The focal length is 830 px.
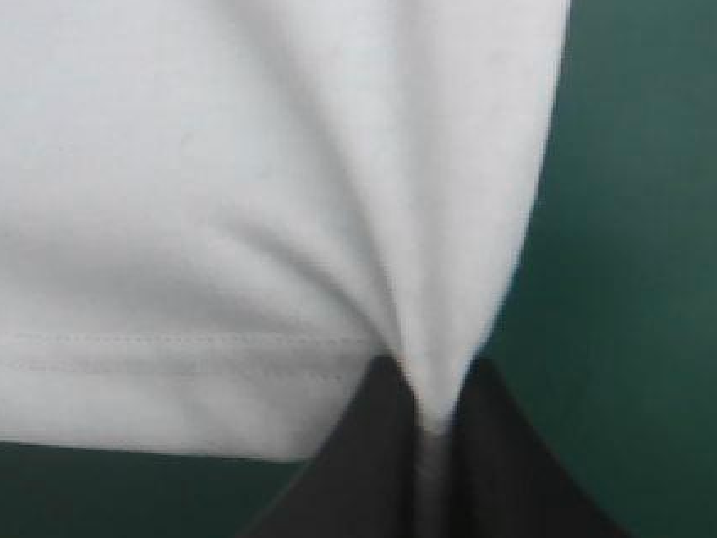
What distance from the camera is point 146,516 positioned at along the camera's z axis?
267 millimetres

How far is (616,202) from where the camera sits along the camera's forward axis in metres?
0.230

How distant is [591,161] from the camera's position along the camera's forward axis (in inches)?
9.06

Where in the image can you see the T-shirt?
(188,119)

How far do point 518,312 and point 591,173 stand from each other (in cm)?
4.5

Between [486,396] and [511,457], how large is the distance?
1.5 centimetres

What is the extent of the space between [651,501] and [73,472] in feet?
0.563

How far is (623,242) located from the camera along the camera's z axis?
232mm

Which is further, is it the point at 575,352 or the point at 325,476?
the point at 575,352

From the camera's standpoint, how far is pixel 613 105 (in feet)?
0.744

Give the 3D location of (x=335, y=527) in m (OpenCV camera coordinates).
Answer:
(-0.002, 0.023, 0.079)

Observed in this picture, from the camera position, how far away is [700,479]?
0.237 metres

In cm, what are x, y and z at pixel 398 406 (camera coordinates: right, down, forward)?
(0.5, 1.7, 10.3)

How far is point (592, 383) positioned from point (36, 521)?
0.174 metres

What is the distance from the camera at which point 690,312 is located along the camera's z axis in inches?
9.10

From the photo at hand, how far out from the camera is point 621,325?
23.5 centimetres
